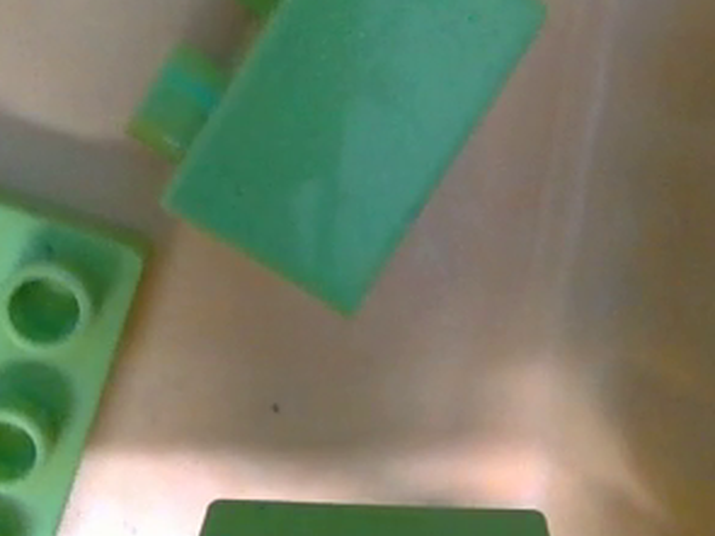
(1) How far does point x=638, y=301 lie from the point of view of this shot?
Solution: That's 11.3 cm.
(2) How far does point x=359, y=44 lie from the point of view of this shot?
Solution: That's 8.7 cm.
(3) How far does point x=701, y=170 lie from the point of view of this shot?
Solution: That's 10.6 cm.
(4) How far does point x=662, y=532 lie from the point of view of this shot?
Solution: That's 10.3 cm.
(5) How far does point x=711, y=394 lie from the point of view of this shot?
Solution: That's 9.9 cm.
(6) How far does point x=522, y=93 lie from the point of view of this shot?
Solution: That's 11.5 cm.
